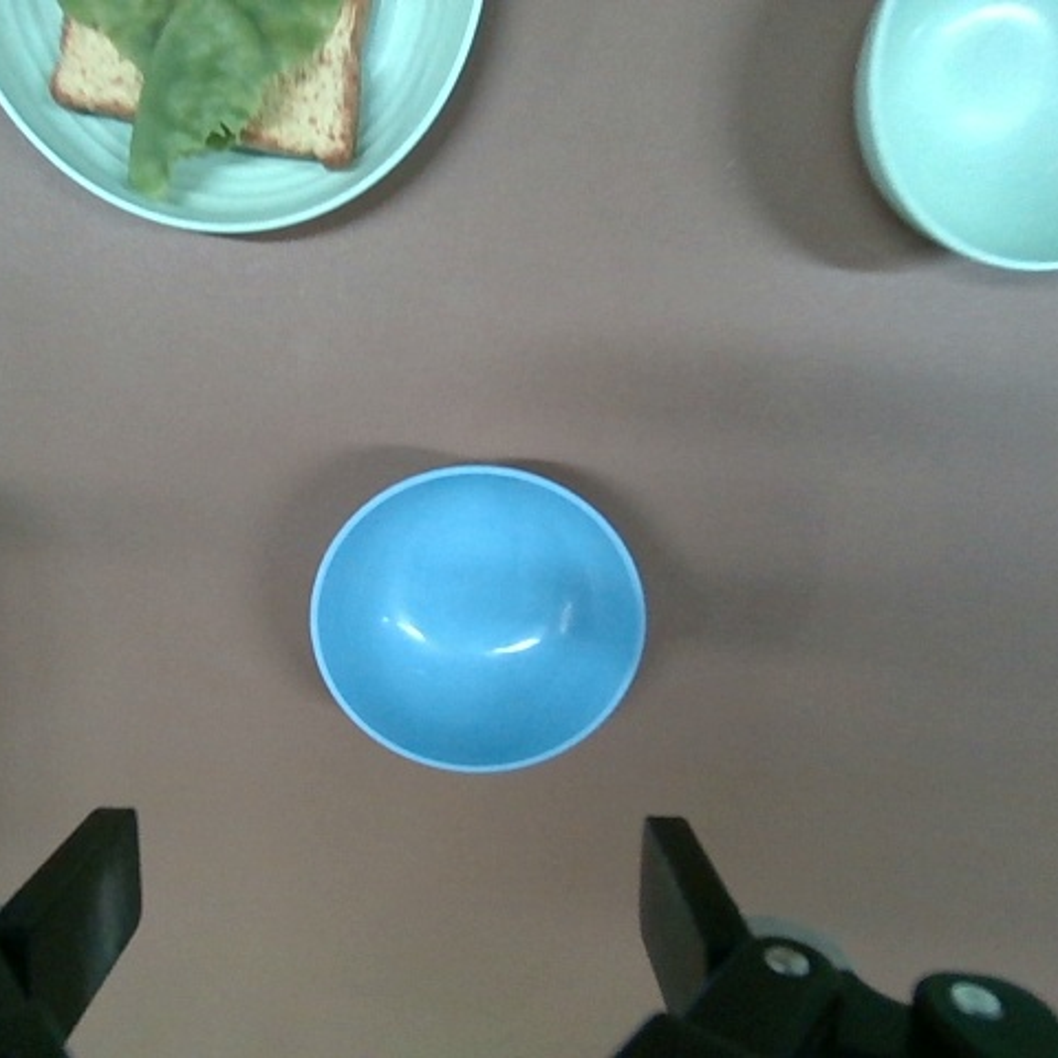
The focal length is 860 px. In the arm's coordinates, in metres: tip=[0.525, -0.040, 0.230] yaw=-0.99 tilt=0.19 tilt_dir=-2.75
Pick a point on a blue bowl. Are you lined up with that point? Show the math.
Blue bowl: at (474, 596)
Where the gripper would land: (440, 541)
Gap right in the picture ≈ 0.016 m
Gap up in the picture ≈ -0.027 m
Picture right, in the arm's axes = (cos(yaw), sin(yaw)) = (cos(-0.99), sin(-0.99)) = (0.549, -0.836)
Picture up, in the arm's axes = (-sin(yaw), cos(yaw)) = (0.836, 0.549)
Move = gap right × picture right + gap up × picture up = 0.016 × (0.549, -0.836) + (-0.027) × (0.836, 0.549) = (-0.014, -0.028) m
Target = tip + move = (0.525, -0.040) + (-0.014, -0.028) = (0.511, -0.068) m
Distance to move = √((-0.014)² + (-0.028)²) = 0.031 m
Lined up (within 0.02 m)? 0.031 ≥ 0.02, so no
